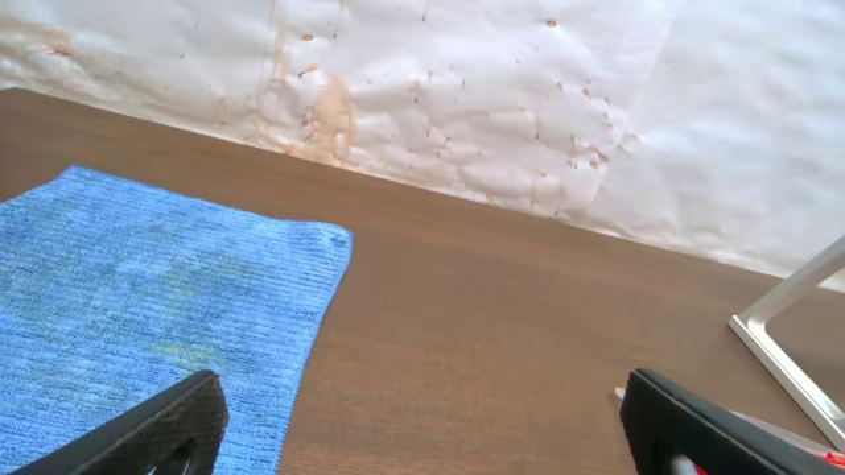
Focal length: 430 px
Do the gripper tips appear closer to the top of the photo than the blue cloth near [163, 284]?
no
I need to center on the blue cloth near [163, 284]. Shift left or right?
left
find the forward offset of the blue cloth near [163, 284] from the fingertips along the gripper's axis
roughly 19.8cm
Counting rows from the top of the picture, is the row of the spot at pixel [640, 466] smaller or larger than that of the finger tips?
larger
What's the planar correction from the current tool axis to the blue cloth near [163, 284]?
left: 20.9cm, then down: 10.6cm
